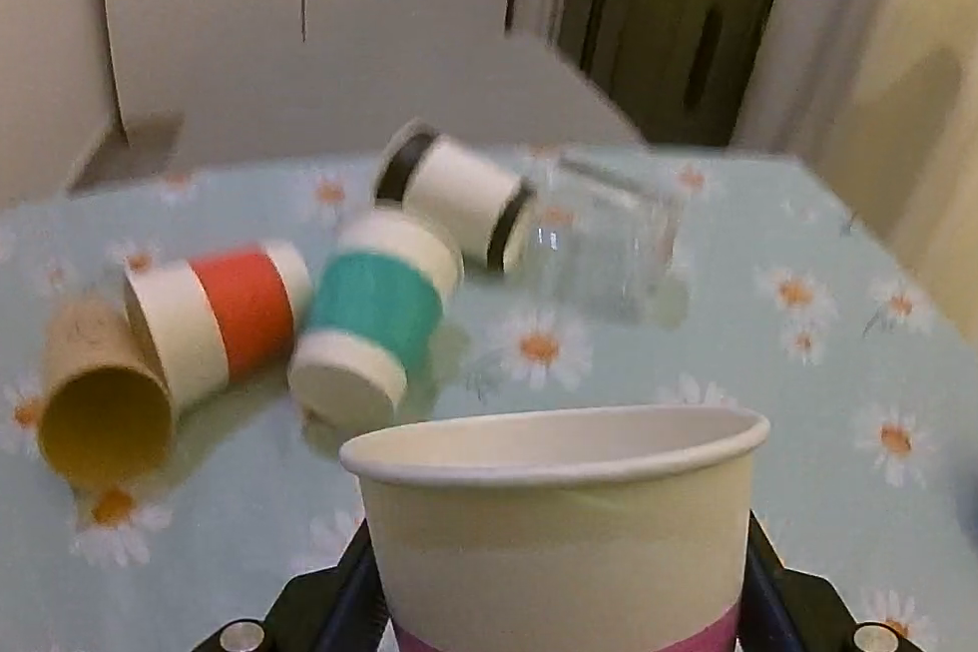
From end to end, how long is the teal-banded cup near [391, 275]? 0.110 metres.
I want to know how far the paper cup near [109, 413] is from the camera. 0.238 metres.
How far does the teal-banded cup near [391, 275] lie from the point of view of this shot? 0.278 metres.
